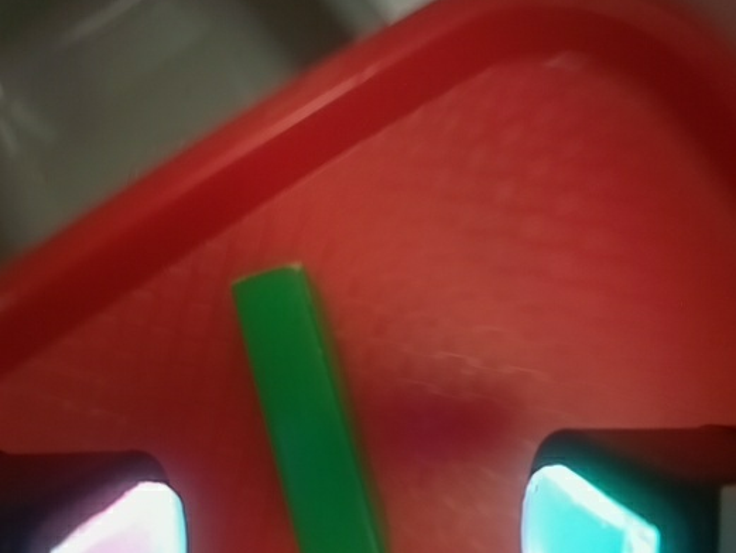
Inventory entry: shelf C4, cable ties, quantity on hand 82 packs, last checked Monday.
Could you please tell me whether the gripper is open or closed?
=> The gripper is open, with its fingers spread apart.
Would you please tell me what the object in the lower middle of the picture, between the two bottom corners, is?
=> It is a long green rectangular block.
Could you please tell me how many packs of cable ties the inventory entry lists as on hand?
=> The entry lists 82 packs on hand.
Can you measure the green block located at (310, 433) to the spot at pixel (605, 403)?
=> Approximately 3 inches.
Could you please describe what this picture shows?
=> A long green block lies on a red, tray-like surface with a raised rim, with two dark gripper fingers with brightly lit tips at the bottom corners.
